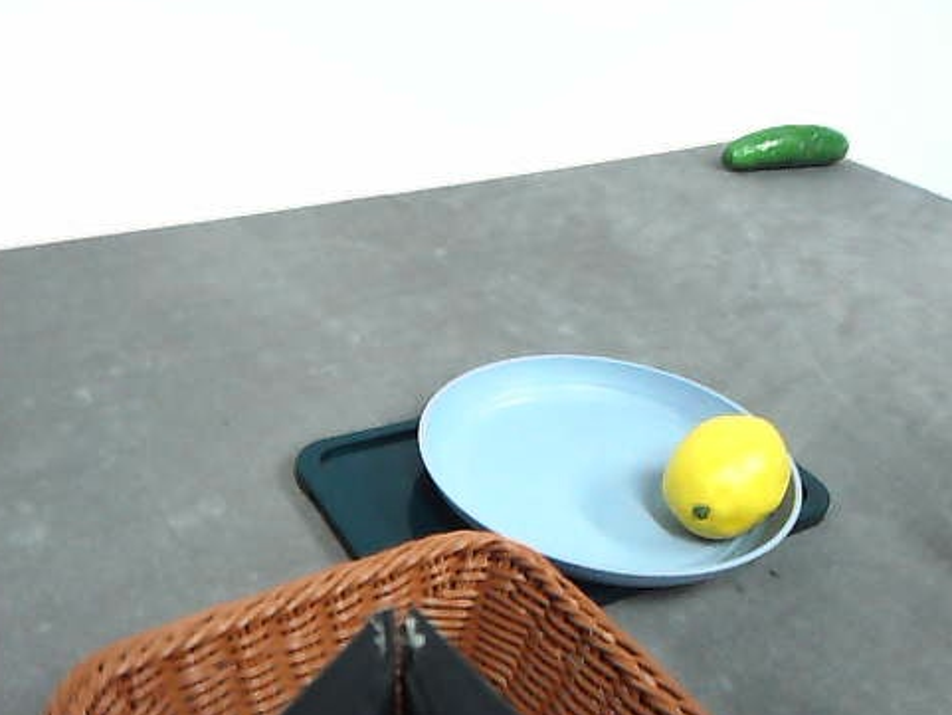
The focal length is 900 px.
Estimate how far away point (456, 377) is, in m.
0.595
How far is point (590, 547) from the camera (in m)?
0.461
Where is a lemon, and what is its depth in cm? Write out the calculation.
Location: (729, 472)
Edges: (674, 510), (782, 438)
Apparent span = sqrt((782 - 674)^2 + (510 - 438)^2) = 130 px
Physical span ≈ 6.7 cm
Depth = focal length * physical span / apparent span = 900 * 6.7 / 130 = 46.4 cm
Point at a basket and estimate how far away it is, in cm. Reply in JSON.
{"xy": [161, 704], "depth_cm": 31.5}
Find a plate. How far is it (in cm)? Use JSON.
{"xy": [549, 448], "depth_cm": 53.1}
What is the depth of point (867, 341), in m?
0.676
